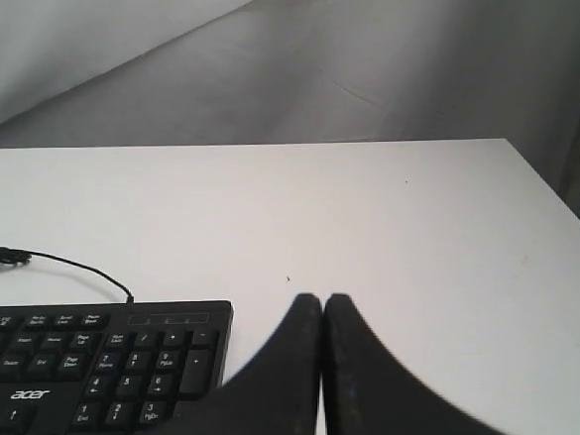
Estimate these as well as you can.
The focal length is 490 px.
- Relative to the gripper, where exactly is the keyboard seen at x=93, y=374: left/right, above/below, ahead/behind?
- Left by 5.6 inches; down by 5.1 inches; forward by 6.3 inches.
